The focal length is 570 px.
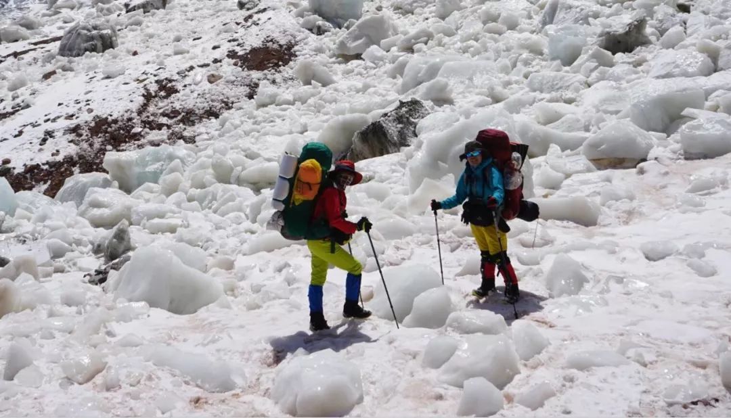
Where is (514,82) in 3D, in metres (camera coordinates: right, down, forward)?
(2.50, -2.12, 9.57)

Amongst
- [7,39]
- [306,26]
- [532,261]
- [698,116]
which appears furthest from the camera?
[7,39]

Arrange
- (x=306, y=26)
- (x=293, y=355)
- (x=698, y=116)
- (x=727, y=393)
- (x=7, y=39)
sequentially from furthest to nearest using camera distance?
(x=7, y=39) > (x=306, y=26) > (x=698, y=116) > (x=293, y=355) > (x=727, y=393)

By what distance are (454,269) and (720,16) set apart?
7.56 m

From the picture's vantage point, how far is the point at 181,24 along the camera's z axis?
16.6 meters

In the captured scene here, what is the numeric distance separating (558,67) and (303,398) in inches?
319

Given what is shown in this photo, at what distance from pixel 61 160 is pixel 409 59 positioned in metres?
6.90

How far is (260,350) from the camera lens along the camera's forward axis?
4.09 m

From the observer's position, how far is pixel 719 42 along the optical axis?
28.0ft

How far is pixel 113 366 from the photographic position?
367 centimetres

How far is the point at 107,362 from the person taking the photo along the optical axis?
3771mm

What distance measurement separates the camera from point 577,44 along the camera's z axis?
389 inches

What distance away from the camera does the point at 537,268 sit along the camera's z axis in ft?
16.0

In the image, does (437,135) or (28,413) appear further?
(437,135)

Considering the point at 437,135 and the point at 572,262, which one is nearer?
the point at 572,262

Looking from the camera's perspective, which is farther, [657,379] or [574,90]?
[574,90]

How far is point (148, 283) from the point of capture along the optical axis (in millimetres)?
5000

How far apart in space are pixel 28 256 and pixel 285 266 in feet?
8.50

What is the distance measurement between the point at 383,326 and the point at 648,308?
1.86 meters

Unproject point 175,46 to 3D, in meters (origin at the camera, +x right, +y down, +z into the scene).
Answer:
(-4.85, -4.16, 14.62)

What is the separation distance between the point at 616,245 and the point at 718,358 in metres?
1.95

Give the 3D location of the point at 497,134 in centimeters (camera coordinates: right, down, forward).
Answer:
(100, -56, 435)

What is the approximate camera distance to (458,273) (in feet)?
16.6
